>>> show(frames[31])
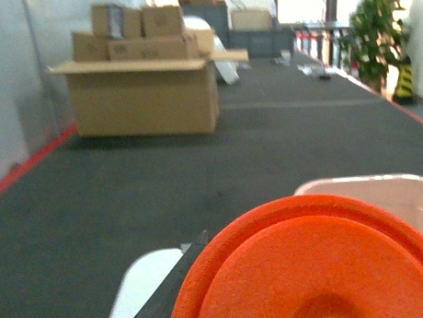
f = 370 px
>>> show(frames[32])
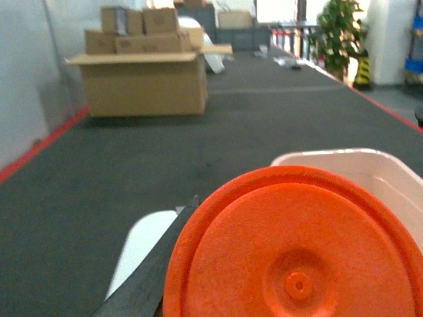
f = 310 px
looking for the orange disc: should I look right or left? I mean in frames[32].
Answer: right
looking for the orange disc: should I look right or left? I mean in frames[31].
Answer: right
